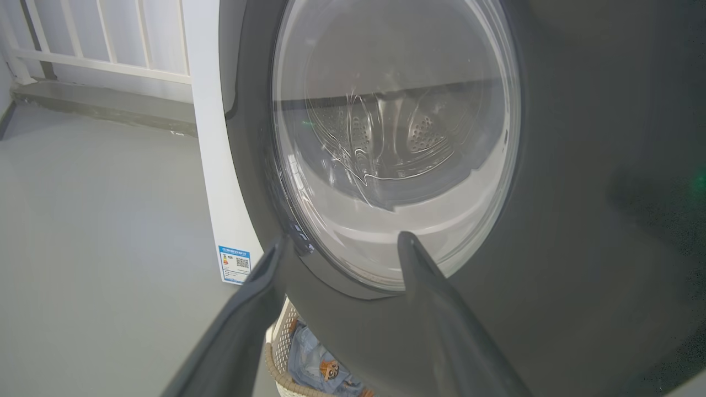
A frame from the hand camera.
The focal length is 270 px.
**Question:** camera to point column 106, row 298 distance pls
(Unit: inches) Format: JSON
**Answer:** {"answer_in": 21.7}

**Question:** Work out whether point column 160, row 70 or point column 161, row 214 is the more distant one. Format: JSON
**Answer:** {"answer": "point column 160, row 70"}

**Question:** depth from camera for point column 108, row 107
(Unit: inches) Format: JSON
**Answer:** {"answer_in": 46.2}

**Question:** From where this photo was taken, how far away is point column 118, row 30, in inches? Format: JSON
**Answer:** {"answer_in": 42.6}

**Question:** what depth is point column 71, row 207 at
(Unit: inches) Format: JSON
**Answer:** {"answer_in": 29.4}

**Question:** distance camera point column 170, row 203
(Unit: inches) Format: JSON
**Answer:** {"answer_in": 32.9}

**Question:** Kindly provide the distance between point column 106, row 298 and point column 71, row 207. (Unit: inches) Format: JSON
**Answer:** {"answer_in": 15.1}

